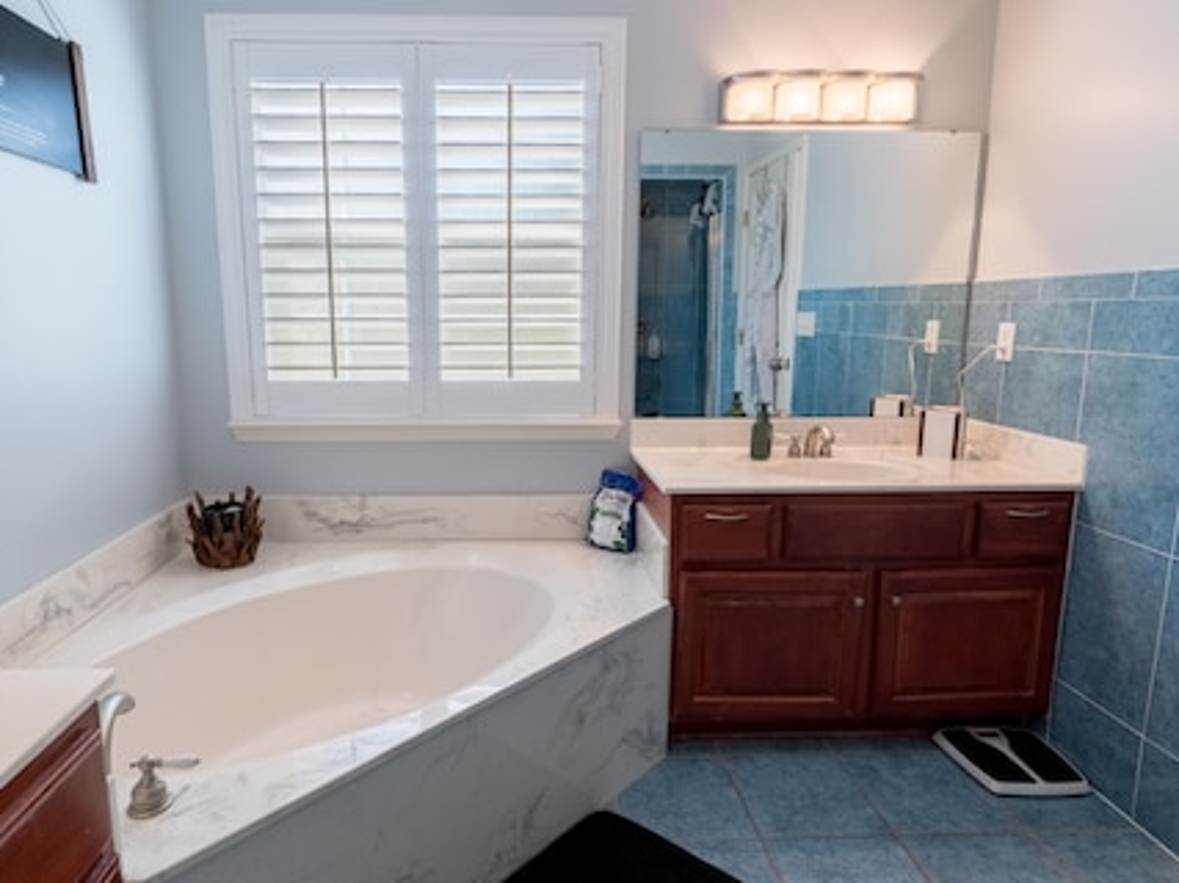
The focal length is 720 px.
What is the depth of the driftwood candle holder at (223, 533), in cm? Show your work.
Endpoints: (231, 492), (231, 570)
Physical size ≈ 24.9 cm
Size in pixels = 570 - 492 = 78 px
Distance = focal length × physical size / size in pixels = 720 × 24.9 / 78 = 229.8 cm
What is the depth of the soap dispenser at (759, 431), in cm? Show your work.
Endpoints: (763, 402), (760, 461)
Physical size ≈ 19.0 cm
Size in pixels = √((763 - 760)² + (461 - 402)²) = 59 px
Distance = focal length × physical size / size in pixels = 720 × 19.0 / 59 = 231.9 cm
